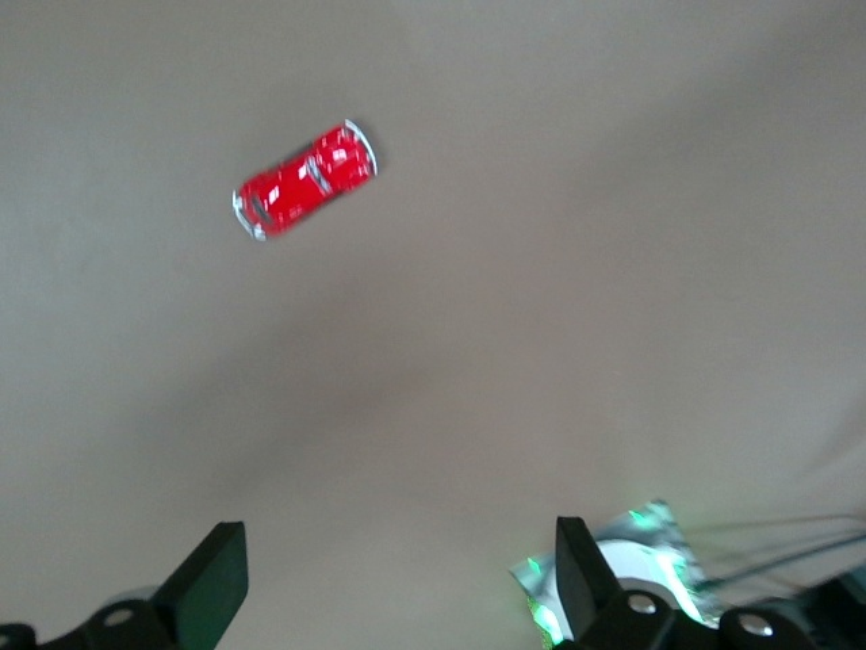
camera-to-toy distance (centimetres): 40.5
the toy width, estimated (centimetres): 4.1
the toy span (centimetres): 12.2
